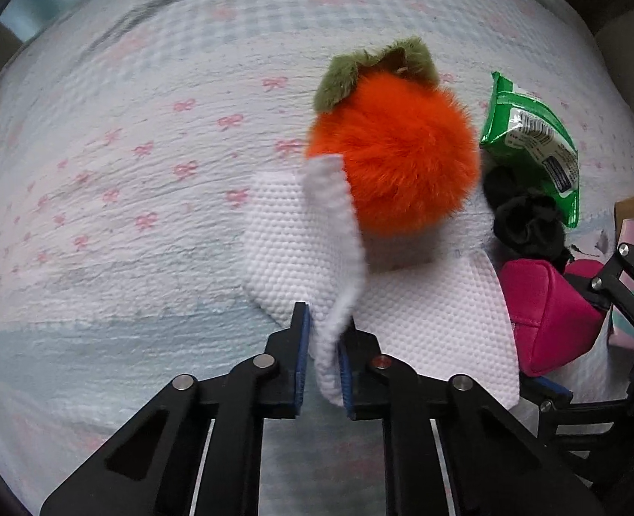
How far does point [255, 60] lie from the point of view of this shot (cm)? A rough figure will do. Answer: About 13 cm
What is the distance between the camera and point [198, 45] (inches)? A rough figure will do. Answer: About 5 in
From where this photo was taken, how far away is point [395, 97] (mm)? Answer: About 75 mm
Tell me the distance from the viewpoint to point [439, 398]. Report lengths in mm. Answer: About 64 mm
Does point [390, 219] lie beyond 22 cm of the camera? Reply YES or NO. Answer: NO
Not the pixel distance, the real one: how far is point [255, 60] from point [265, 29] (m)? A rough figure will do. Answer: About 0.04 m
